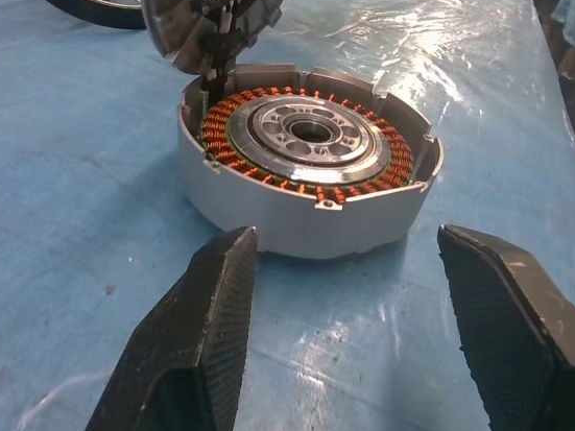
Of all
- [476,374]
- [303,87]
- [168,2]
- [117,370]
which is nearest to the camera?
[117,370]

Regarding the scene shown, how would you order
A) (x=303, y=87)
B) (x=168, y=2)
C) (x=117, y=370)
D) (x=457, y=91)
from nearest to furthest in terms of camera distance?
(x=117, y=370), (x=168, y=2), (x=303, y=87), (x=457, y=91)

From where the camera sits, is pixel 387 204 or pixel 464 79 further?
pixel 464 79

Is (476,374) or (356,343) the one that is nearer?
(476,374)

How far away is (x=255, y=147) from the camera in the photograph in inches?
5.36

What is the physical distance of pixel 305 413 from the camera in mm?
104

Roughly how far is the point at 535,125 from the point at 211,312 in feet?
0.850

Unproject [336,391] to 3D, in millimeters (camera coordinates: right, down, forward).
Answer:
(13, 47, 109)

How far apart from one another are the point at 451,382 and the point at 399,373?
0.015 metres

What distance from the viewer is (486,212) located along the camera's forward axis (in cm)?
17.6

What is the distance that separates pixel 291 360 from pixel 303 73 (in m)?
0.120

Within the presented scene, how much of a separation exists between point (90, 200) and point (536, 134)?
0.245 meters

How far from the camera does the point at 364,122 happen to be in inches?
6.38

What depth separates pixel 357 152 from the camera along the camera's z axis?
144 millimetres

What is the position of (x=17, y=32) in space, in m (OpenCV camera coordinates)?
(-0.159, -0.108, 0.241)

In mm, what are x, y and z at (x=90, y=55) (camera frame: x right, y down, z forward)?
(-111, -90, 231)

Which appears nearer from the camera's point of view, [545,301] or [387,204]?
[545,301]

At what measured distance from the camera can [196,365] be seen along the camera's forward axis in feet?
0.201

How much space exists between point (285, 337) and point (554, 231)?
133 mm

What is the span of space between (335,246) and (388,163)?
0.137 feet

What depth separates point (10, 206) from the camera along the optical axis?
5.52 inches

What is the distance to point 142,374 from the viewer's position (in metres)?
0.062

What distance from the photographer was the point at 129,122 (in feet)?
0.612
